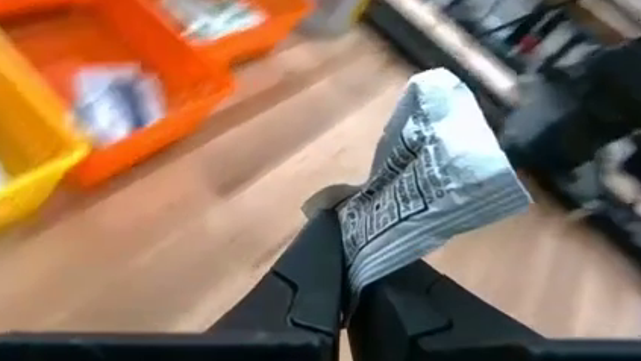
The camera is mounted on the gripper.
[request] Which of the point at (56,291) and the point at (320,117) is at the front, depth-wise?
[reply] point at (56,291)
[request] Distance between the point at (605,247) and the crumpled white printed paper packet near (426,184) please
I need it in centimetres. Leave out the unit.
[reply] 54.7
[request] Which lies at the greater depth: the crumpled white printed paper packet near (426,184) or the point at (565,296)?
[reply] point at (565,296)
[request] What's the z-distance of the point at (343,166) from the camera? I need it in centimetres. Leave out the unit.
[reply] 40.8
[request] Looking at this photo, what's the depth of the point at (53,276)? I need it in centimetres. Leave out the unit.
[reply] 24.1
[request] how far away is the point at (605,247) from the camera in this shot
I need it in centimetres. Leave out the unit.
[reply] 54.1
